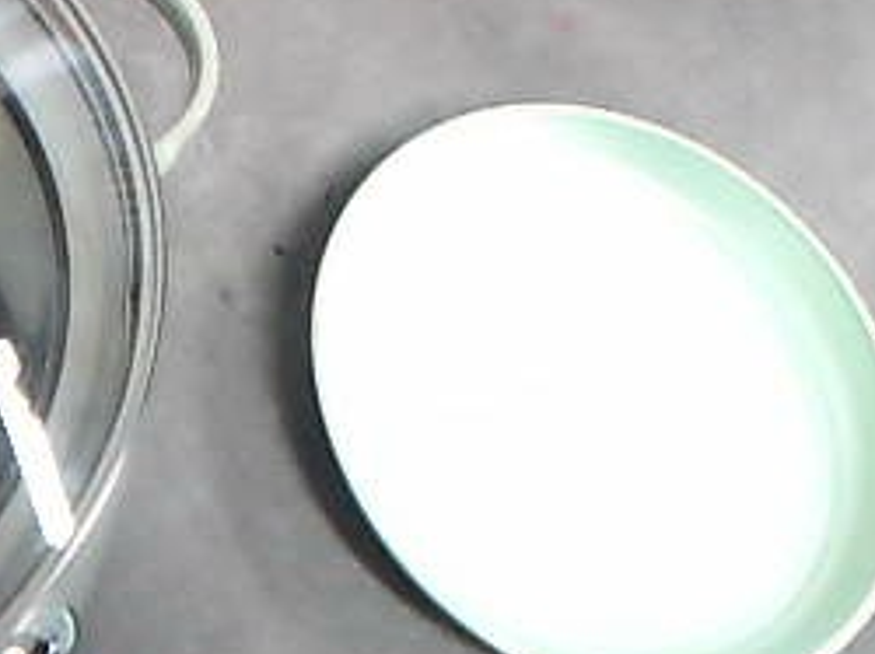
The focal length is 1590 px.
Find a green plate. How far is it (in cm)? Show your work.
Pixel: (614, 407)
Edges: (378, 172), (846, 639)
Size in the image = sqrt((846 - 378)**2 + (639 - 172)**2) = 661 px
Physical size ~ 20.6 cm
Distance = focal length * physical size / size in the image = 1590 * 20.6 / 661 = 49.6 cm
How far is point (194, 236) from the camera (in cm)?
50.0
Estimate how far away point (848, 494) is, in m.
0.532
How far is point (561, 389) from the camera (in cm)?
51.7
